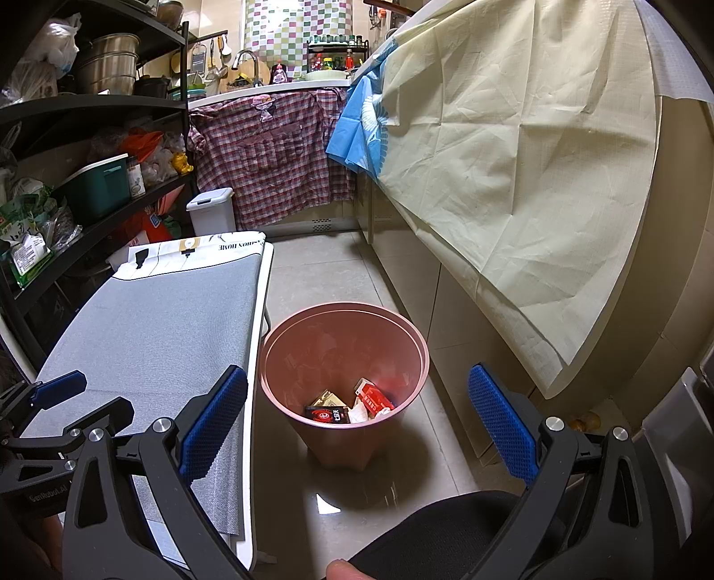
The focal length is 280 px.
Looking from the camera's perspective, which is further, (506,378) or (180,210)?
(180,210)

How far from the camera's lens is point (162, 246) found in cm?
58.5

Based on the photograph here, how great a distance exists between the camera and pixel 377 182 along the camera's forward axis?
2.080ft

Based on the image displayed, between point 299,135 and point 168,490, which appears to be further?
point 299,135

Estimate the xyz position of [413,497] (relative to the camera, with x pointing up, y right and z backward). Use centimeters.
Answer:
(-39.6, 11.0, -41.4)

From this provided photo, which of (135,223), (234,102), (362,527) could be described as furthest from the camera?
(234,102)

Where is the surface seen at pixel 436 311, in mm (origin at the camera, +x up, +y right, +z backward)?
(-39, 163, -545)

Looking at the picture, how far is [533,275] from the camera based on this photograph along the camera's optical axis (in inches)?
7.22

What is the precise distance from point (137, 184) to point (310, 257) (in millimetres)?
827

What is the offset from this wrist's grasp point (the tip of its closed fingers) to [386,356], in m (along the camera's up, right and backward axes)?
(-0.083, 0.055, -0.368)

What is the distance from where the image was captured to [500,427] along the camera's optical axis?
7.7 centimetres

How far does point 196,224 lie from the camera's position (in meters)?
1.04

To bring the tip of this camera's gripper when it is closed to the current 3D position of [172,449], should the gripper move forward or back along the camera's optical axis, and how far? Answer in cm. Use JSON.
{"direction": "back", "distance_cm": 7.3}

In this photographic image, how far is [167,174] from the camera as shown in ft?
3.17

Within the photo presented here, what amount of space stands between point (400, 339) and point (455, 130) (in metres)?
0.34

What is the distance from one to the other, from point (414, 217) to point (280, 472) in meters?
0.55

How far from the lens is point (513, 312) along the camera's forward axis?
206 millimetres

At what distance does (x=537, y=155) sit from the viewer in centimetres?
16.8

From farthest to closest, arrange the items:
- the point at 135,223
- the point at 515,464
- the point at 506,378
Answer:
the point at 135,223, the point at 506,378, the point at 515,464

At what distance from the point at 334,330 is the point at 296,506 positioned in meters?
0.36

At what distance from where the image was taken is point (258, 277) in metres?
0.50

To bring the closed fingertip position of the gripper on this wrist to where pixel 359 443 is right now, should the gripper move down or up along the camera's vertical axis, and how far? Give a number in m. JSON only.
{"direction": "down", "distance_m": 0.169}

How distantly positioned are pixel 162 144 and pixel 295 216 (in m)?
0.82

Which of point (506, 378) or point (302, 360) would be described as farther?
point (302, 360)

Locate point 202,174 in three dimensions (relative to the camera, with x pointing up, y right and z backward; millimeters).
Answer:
(589, -768, -1118)

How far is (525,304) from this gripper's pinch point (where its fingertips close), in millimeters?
150

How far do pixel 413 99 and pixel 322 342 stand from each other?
1.548 feet
